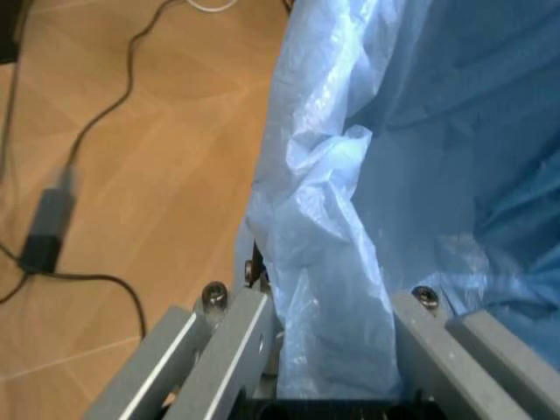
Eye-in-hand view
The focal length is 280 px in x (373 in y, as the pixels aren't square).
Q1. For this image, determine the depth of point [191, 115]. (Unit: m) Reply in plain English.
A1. Along the camera's viewing axis, point [191, 115] is 0.665 meters out.

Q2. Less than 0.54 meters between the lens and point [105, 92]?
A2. Nope

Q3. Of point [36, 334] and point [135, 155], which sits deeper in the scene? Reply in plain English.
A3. Comparing how far point [36, 334] and point [135, 155] are from the camera, the farther is point [135, 155].

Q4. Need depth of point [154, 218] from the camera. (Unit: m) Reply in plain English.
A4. The estimated depth of point [154, 218] from the camera is 0.565 meters.

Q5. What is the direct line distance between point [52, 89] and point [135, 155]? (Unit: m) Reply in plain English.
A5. Point [135, 155] lies at a distance from point [52, 89] of about 0.297 meters.

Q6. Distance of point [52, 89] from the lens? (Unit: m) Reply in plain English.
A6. From the lens, point [52, 89] is about 0.706 meters away.

